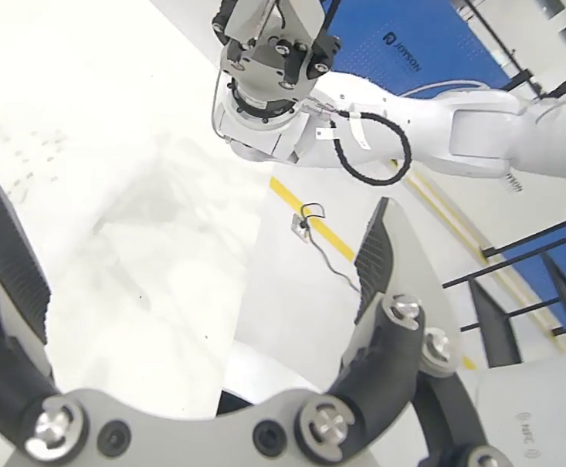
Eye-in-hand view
1. Relative to the spot at (394, 314), how far back does the spot at (361, 197) sit?
2.45 m.
2. Depth-wise, how much farther is the spot at (519, 194) than the spot at (149, 324)?
3.18 m.
3. how far away is the spot at (377, 237) from the camera in this shot
0.12 m.
4. Hey, which is nearer the camera, the spot at (413, 38) or the spot at (303, 373)?
The spot at (303, 373).
